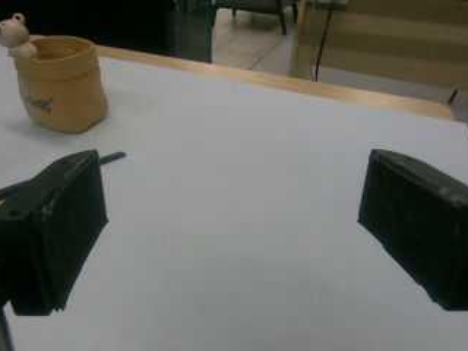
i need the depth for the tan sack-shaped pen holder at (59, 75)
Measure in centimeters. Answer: 28.8
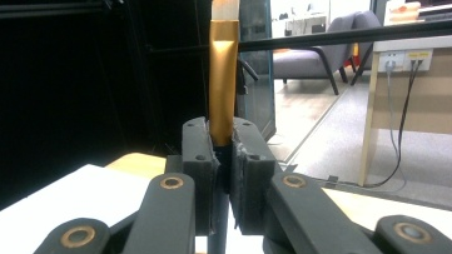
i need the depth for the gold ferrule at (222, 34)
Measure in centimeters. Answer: 10.0
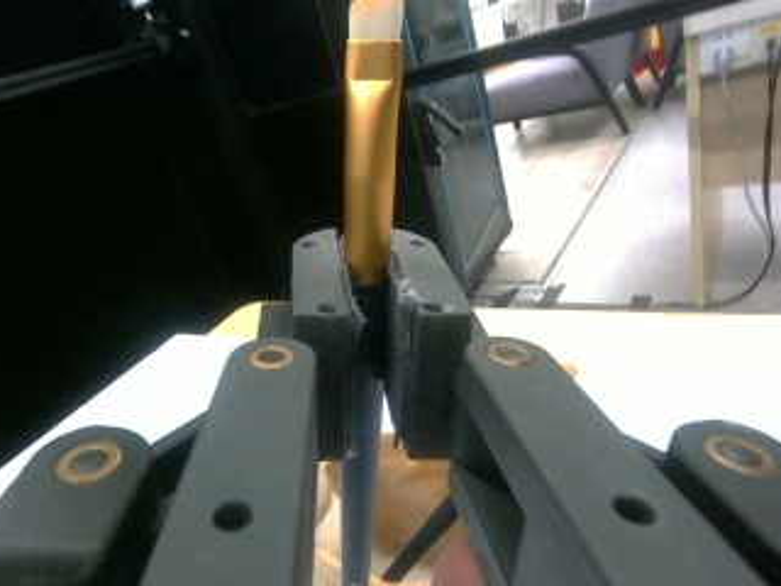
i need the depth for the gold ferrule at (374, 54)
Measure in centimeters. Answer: 9.8
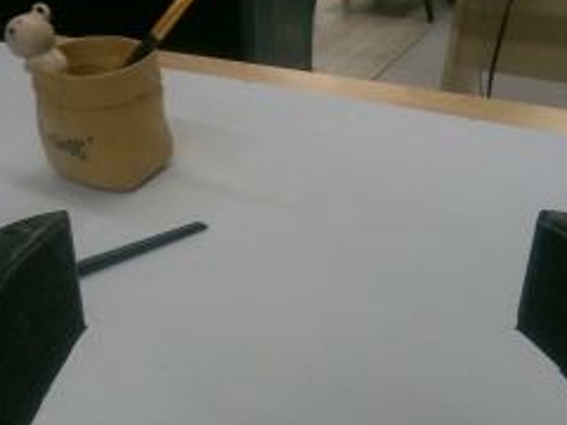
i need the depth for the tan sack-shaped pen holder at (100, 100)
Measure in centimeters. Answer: 29.1
